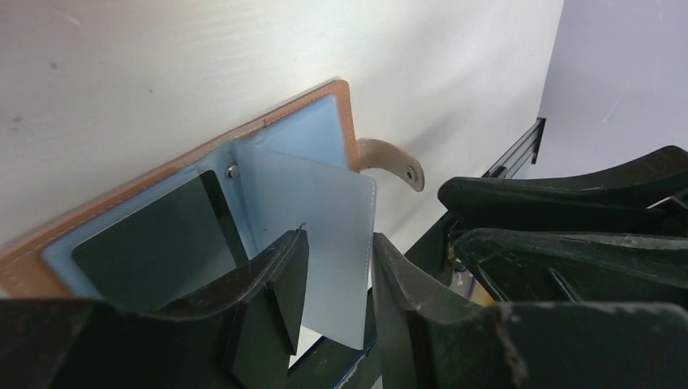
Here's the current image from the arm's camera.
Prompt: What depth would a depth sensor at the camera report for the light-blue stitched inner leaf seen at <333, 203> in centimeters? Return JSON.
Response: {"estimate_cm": 14.5}

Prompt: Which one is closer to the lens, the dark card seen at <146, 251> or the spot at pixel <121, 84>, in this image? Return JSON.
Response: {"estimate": "spot at pixel <121, 84>"}

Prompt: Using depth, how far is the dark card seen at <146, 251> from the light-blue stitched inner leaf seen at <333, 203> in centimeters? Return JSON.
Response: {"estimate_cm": 7.3}

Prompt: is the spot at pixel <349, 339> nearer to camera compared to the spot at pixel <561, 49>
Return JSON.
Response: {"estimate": true}

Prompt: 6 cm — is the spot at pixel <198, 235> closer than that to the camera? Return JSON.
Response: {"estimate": false}

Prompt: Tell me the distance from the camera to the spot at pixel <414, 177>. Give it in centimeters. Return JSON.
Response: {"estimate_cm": 20.7}

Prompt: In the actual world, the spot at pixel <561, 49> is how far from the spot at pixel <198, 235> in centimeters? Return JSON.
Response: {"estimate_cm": 64.9}

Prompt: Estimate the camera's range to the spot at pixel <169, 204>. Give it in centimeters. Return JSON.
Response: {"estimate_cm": 13.3}

